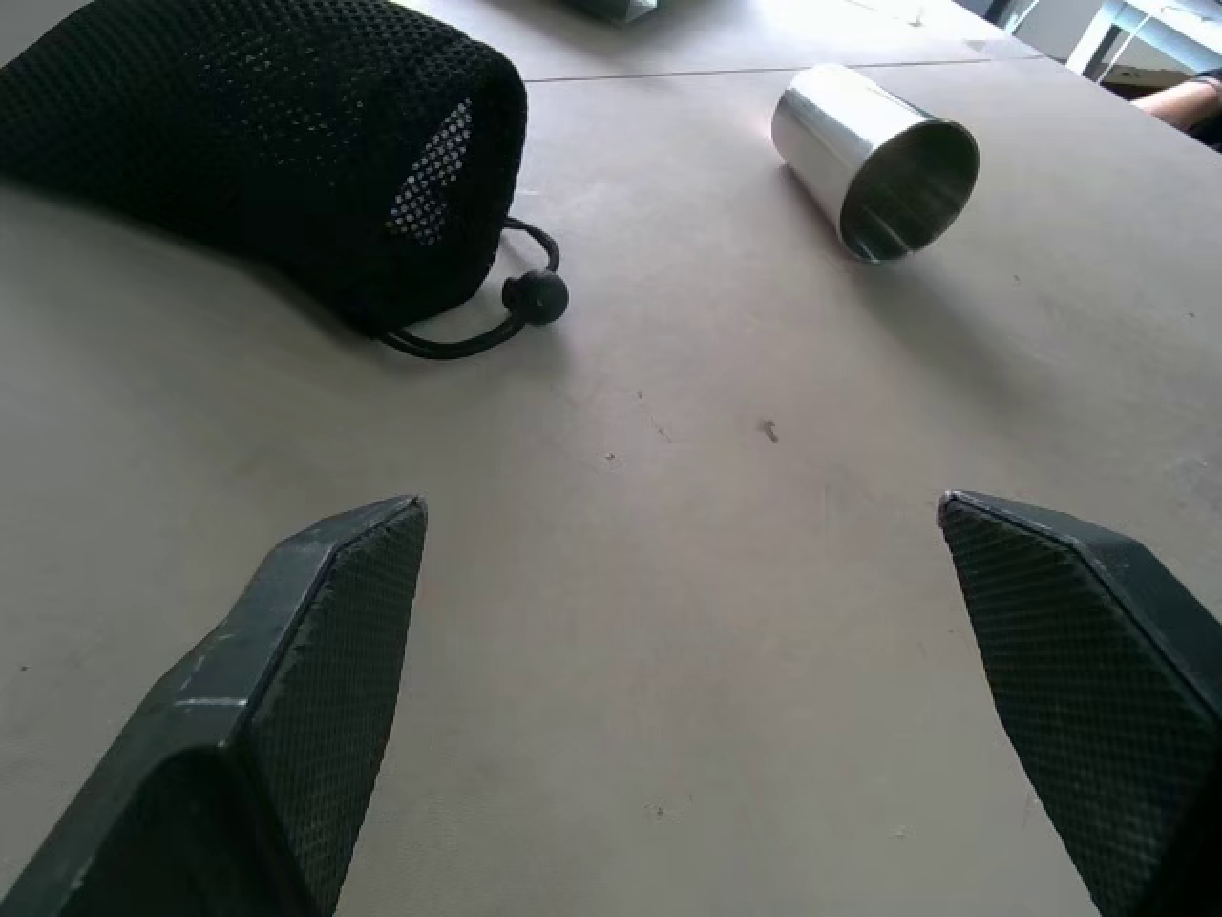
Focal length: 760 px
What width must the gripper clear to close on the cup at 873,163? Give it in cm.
5.3

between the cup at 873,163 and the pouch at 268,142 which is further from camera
cup

